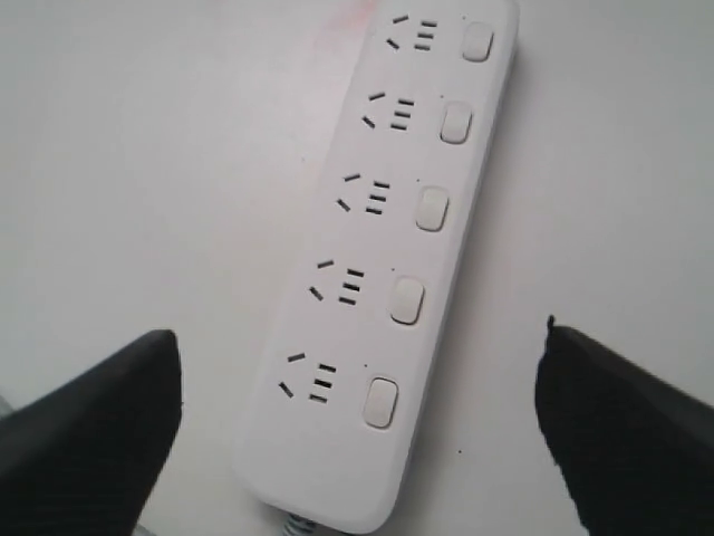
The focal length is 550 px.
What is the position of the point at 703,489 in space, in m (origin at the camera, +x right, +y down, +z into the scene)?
(0.045, 0.032, 0.071)

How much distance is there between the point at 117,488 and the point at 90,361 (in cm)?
21.0

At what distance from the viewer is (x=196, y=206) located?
28.9 centimetres

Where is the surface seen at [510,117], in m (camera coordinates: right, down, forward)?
(0.076, -0.061, 0.270)

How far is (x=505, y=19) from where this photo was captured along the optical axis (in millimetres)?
254

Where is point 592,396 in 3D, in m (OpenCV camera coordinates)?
(0.041, 0.027, 0.096)

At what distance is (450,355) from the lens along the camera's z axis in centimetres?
24.5

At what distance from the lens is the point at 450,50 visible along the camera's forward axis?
25.6 centimetres

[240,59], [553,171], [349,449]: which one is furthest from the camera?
[240,59]

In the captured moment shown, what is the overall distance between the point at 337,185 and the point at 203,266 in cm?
8.3

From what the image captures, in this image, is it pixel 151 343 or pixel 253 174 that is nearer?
pixel 151 343

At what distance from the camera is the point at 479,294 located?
249 millimetres

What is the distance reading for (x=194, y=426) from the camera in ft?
0.840

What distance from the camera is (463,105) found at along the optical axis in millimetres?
247

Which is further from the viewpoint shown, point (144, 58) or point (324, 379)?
point (144, 58)

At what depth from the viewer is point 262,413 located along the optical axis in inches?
8.85

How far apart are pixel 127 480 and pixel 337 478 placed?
0.133 meters

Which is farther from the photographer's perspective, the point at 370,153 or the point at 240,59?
the point at 240,59

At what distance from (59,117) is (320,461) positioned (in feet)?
0.819

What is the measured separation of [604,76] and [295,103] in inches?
6.16

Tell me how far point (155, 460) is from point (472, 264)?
0.587ft

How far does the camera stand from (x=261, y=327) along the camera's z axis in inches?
10.27

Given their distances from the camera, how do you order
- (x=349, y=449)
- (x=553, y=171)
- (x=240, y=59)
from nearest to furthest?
(x=349, y=449), (x=553, y=171), (x=240, y=59)
